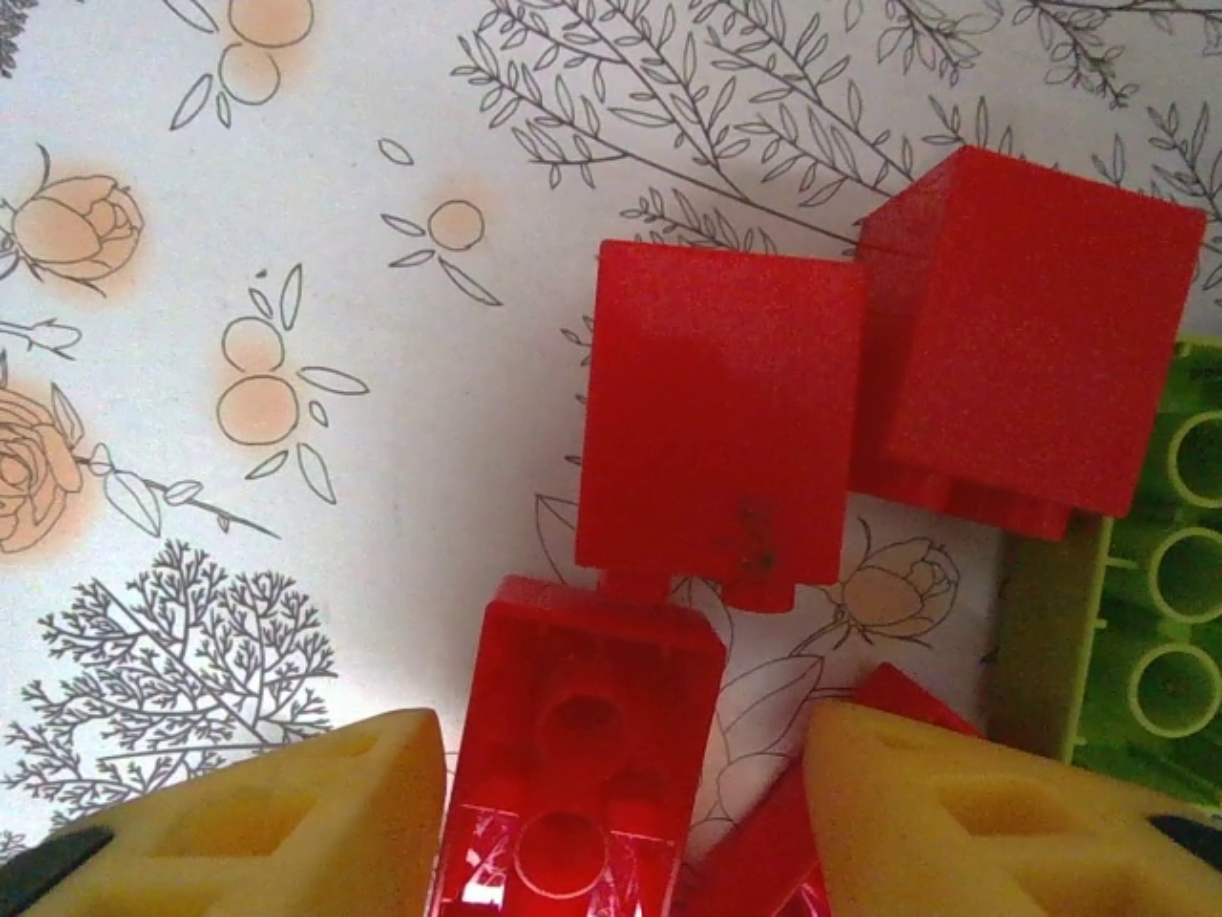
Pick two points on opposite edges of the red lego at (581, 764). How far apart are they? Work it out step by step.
Real size ≈ 3.2 cm
Edges: (460, 742), (697, 785)
Size in pixels = √((697 − 460)² + (785 − 742)²) = 241 px
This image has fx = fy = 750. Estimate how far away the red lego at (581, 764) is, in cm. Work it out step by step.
Depth = focal length × real size / size in pixels = 750 × 3.2 / 241 = 10.0 cm
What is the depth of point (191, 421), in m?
0.12
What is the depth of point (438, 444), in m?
0.12
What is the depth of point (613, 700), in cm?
9.8
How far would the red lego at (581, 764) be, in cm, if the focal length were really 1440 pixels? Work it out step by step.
Depth = focal length × real size / size in pixels = 1440 × 3.2 / 241 = 19.1 cm
